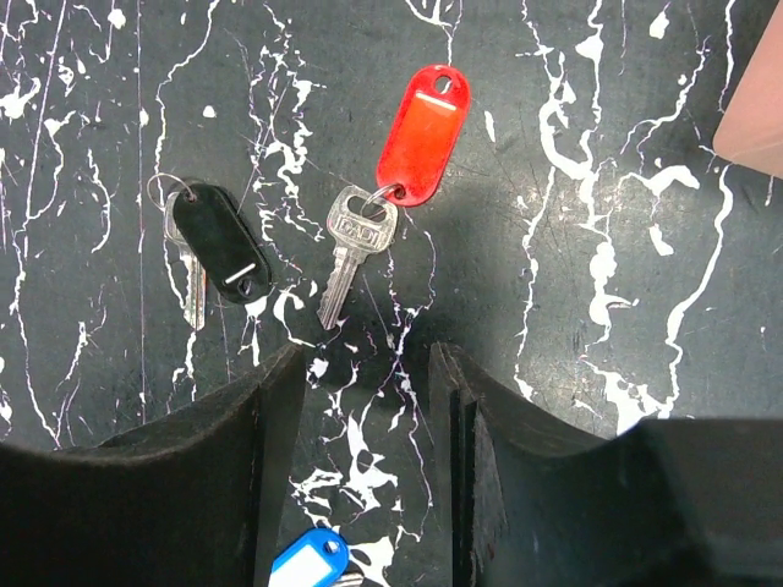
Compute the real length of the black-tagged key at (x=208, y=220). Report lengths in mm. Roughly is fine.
48mm
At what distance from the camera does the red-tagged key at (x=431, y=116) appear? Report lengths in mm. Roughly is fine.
163mm
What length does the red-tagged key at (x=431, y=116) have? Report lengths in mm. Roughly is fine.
49mm
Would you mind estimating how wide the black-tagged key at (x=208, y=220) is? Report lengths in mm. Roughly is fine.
22mm
